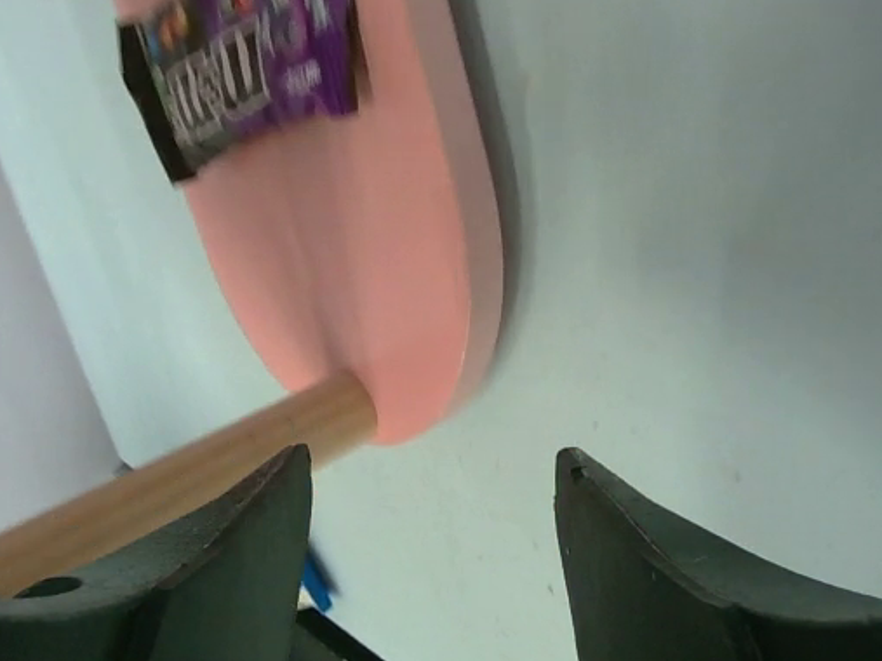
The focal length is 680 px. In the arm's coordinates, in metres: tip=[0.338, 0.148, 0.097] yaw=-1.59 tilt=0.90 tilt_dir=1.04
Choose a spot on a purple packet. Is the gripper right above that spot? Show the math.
Purple packet: pixel (246, 56)
Where the gripper would land: (641, 349)
Gap right in the picture ≈ -0.118 m
Gap up in the picture ≈ 0.076 m
Picture right, in the arm's axes = (cos(yaw), sin(yaw)) = (cos(-1.59), sin(-1.59)) = (-0.019, -1.000)
Picture up, in the arm's axes = (-sin(yaw), cos(yaw)) = (1.000, -0.019)
Move = gap right * picture right + gap up * picture up = -0.118 * (-0.019, -1.000) + 0.076 * (1.000, -0.019) = (0.078, 0.117) m
Target = tip + move = (0.338, 0.148) + (0.078, 0.117) = (0.416, 0.265) m
Length of the move = sqrt(0.078^2 + 0.117^2) = 0.141 m
Lined up (within 0.02 m)? 0.141 >= 0.02, so no
